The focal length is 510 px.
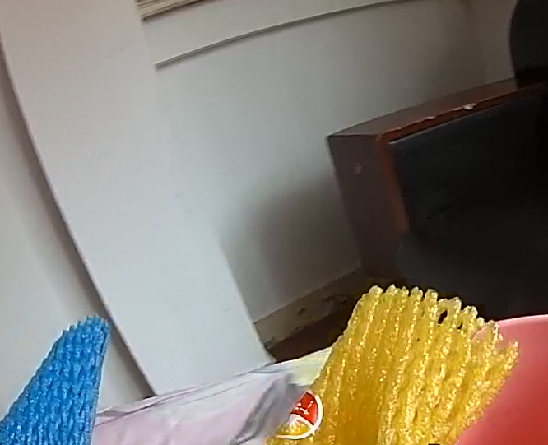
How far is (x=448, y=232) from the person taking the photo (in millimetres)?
848

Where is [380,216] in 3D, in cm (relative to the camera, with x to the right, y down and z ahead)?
(19.7, -1.2, 93.6)

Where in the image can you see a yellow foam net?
(386, 400)

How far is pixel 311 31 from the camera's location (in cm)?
132.1

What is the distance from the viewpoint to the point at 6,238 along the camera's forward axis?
1.014 m

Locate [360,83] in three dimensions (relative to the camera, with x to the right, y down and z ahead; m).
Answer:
(0.229, -0.403, 1.407)

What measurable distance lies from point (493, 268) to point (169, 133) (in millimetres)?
667

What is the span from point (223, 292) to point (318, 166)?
1.599ft

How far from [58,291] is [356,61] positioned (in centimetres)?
97.4

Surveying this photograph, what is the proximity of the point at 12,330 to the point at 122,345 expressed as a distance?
0.894ft

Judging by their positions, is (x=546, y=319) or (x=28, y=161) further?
(x=28, y=161)

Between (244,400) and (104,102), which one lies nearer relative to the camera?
(244,400)

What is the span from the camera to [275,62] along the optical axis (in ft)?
4.282

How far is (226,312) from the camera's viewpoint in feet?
3.648

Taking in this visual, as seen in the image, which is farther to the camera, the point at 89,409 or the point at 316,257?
the point at 316,257

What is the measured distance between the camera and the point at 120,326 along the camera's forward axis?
103.0 cm

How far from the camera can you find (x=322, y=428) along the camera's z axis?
0.133 metres

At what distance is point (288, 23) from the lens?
1.290 m
